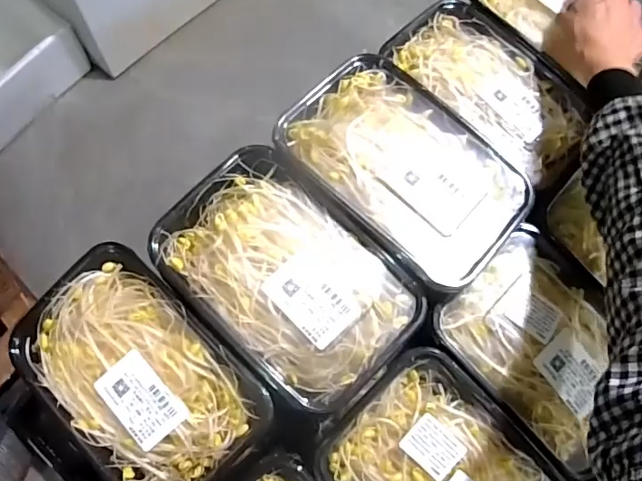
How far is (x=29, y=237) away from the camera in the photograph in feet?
5.039

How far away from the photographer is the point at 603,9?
40.7cm

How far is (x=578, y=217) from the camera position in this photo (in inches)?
16.89

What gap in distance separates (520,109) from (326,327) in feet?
0.813

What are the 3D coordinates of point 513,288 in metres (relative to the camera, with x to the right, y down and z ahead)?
(0.145, 0.032, 0.404)

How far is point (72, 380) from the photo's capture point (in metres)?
0.357

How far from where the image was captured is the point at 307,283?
382 millimetres

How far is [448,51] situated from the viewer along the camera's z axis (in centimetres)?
46.3

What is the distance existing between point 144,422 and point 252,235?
0.488 feet

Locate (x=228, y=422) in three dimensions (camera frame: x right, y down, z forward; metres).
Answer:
(-0.063, 0.124, 0.363)

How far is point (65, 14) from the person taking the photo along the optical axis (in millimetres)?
1479

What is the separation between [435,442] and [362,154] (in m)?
0.210

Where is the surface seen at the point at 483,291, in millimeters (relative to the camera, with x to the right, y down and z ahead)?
(123, 35, 409)

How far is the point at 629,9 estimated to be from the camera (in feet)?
1.385

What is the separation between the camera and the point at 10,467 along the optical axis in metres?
1.115
